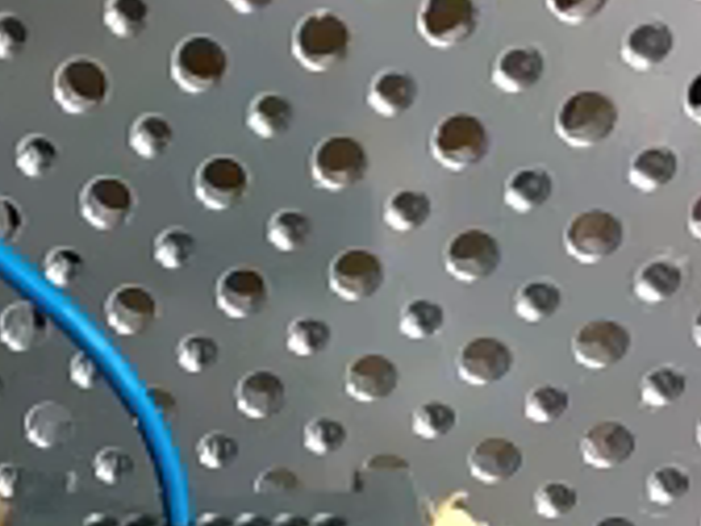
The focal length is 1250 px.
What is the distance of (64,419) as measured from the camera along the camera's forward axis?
22.9 cm

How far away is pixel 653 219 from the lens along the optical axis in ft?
0.727

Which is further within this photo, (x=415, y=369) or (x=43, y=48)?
(x=415, y=369)

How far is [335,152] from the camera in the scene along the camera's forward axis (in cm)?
22.1

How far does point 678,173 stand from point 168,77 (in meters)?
0.086

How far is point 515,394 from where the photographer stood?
0.757 feet

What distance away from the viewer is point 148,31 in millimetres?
206

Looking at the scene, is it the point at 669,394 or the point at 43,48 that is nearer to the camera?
the point at 43,48

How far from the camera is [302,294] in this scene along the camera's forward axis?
0.729 ft

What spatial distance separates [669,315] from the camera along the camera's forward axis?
0.746ft

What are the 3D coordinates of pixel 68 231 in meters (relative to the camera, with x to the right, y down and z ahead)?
(-0.049, -0.006, 0.216)

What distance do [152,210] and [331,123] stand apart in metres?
0.034

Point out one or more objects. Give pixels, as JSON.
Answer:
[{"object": "thin blue cable", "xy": [168, 461]}]

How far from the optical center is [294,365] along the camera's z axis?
0.742 feet

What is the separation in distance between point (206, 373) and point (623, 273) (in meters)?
0.075

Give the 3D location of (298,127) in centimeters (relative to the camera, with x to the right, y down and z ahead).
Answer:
(-0.9, -2.2, 21.3)
